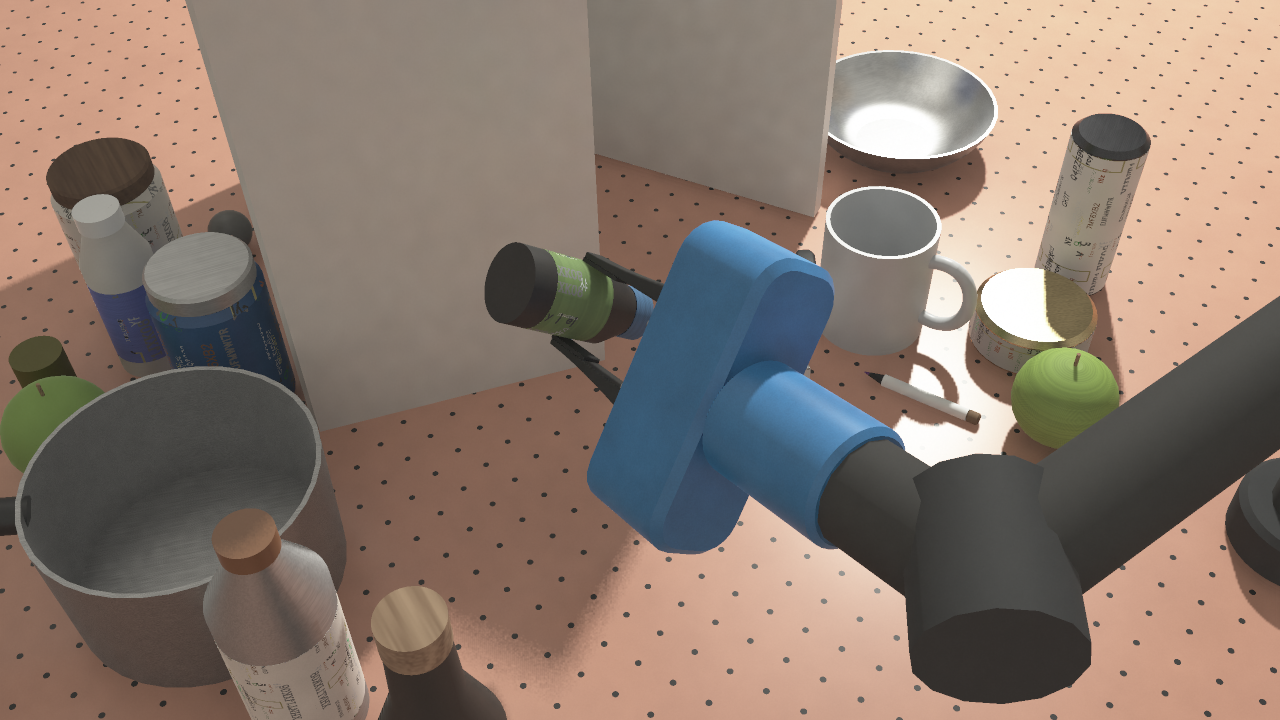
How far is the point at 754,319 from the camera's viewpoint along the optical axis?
22.34 inches

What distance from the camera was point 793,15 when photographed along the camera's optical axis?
906mm

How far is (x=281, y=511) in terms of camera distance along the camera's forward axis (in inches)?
32.21

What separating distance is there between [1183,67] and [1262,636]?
0.618 metres

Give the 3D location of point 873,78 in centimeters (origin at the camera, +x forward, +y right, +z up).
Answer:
(112.1, 20.6, 24.9)

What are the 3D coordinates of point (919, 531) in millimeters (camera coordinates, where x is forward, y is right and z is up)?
(485, 107, -66)

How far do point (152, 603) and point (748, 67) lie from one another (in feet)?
1.846

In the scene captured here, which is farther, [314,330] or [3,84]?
[3,84]

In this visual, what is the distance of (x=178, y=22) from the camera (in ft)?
4.109

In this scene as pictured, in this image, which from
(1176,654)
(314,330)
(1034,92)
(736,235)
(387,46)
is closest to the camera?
(736,235)

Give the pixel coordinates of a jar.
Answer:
(215,307)

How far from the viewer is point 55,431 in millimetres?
748

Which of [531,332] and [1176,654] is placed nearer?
[1176,654]

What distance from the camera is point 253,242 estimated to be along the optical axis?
1.014 metres

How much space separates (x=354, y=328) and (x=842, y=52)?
596 millimetres

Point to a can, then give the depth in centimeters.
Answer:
[1093,198], 88.4 centimeters

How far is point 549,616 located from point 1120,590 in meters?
0.347

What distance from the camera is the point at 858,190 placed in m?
0.900

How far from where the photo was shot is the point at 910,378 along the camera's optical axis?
89.7cm
